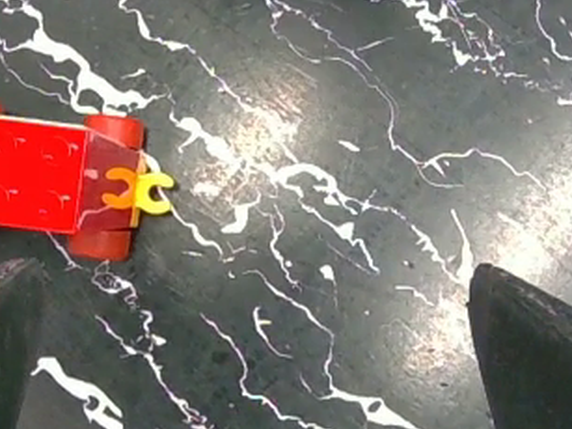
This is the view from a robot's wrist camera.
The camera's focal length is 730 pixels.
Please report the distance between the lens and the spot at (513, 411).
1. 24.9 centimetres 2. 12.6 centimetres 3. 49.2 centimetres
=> 2
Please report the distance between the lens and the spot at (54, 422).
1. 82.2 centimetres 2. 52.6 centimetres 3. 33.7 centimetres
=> 3
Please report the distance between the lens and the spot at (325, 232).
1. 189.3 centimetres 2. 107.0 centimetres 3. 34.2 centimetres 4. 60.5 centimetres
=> 3
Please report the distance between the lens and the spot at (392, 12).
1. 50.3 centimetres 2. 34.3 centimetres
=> 2
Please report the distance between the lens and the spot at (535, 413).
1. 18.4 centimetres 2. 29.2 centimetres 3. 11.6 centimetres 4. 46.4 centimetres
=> 3
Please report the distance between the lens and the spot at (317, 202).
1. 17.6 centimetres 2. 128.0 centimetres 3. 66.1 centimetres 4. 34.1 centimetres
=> 4
